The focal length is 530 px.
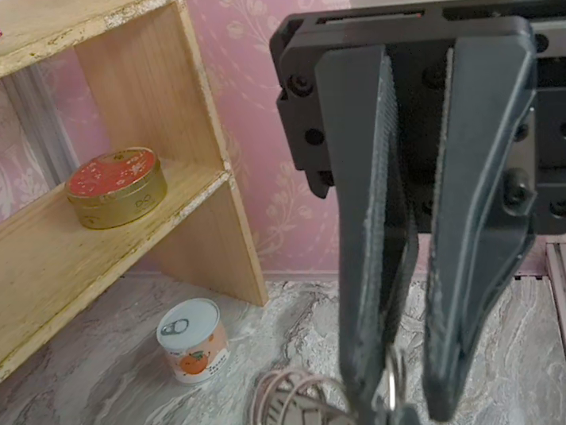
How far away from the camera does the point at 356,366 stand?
10.4 centimetres

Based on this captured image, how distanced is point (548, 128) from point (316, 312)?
2.110ft

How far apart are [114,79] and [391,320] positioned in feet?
2.132

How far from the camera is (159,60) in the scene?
0.634m

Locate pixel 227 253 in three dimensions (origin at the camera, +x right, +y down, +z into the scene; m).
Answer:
(-0.068, 0.048, 0.785)

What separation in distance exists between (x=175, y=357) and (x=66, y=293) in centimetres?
18.1

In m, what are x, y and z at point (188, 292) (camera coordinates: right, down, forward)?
(-0.130, 0.105, 0.866)

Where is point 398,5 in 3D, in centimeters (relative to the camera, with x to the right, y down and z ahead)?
(3.5, -5.8, 15.2)

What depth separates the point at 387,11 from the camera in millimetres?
152

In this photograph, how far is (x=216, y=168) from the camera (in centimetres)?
69.2

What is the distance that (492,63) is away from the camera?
0.121m

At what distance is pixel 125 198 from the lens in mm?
629

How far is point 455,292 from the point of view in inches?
4.04

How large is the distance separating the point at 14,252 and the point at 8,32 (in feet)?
0.758

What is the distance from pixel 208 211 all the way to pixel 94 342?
244mm

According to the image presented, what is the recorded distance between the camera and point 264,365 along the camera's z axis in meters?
0.724

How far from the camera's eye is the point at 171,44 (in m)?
0.611
